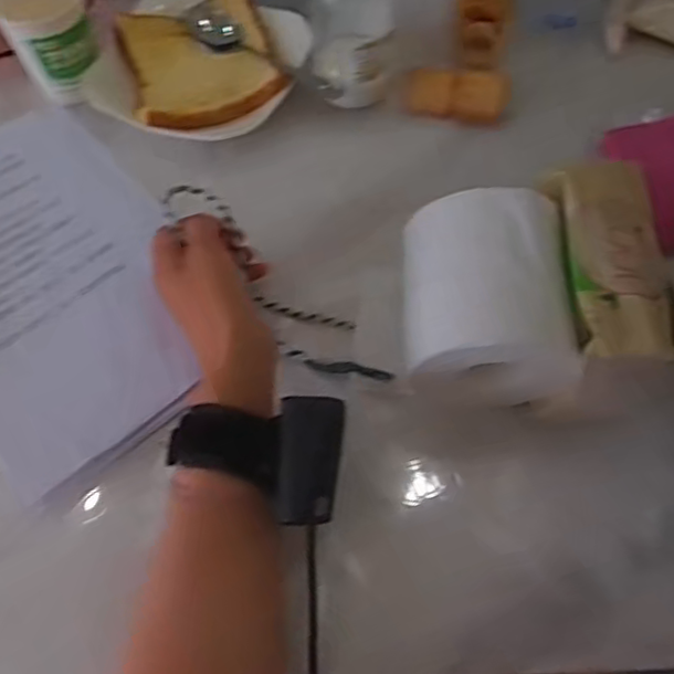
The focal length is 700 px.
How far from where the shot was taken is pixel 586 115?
2.047 feet

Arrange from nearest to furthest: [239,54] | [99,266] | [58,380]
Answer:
1. [58,380]
2. [99,266]
3. [239,54]

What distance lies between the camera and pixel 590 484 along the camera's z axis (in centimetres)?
43.2

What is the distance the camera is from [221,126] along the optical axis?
0.556 m

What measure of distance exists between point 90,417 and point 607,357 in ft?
1.036

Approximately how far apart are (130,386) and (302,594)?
18.0 centimetres

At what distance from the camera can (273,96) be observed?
561 mm

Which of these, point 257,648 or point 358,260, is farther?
point 358,260

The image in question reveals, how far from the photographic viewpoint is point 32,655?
408mm

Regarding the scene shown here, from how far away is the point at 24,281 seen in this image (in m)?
0.509

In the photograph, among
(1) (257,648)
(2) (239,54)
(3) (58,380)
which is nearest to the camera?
(1) (257,648)

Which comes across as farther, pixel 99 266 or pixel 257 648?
pixel 99 266

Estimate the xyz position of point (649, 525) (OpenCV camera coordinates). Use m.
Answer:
(0.187, 0.113, 0.420)

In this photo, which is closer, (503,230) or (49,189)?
(503,230)

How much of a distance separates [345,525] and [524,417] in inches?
5.21

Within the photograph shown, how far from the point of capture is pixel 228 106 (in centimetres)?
56.0

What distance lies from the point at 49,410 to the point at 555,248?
330mm

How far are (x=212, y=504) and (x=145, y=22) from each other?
433 millimetres

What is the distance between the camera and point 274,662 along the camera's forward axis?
1.244 ft

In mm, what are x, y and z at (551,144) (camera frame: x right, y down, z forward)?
(195, -175, 640)

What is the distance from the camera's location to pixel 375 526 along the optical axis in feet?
1.409

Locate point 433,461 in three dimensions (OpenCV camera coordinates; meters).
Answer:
(0.062, 0.079, 0.448)

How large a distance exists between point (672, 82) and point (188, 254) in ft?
1.367
